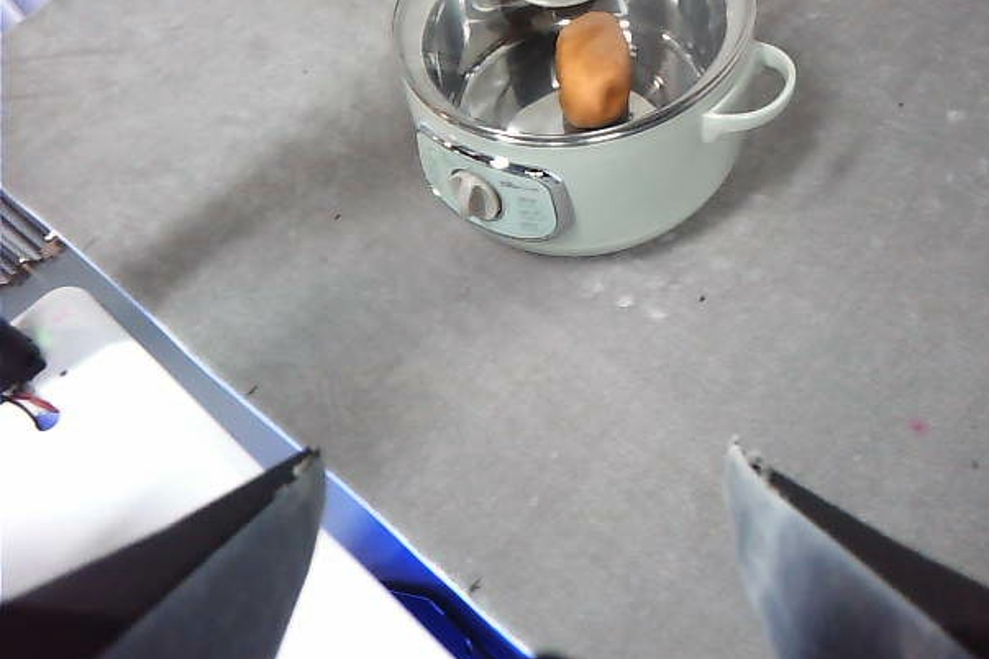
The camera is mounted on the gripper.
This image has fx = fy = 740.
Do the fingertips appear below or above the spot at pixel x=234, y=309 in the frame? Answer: below
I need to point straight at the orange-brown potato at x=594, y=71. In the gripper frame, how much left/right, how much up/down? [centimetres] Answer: 4 centimetres right / 5 centimetres up
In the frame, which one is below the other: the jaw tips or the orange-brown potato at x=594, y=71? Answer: the jaw tips
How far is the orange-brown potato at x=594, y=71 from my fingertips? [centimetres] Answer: 42 centimetres
